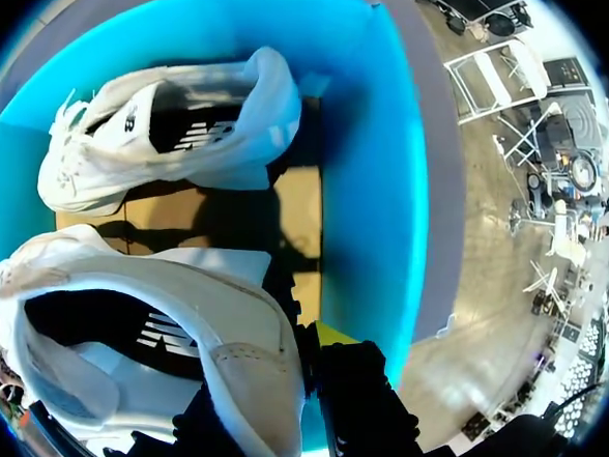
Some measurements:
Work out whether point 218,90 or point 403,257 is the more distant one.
Point 218,90.

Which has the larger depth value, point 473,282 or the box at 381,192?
Point 473,282.

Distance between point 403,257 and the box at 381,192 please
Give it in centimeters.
Approximately 4 centimetres.

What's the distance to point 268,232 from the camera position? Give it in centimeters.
Approximately 21 centimetres.

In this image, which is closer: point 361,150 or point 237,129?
Point 237,129.

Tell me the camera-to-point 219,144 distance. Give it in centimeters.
Approximately 11 centimetres.

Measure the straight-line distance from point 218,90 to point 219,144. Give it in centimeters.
Approximately 6 centimetres.

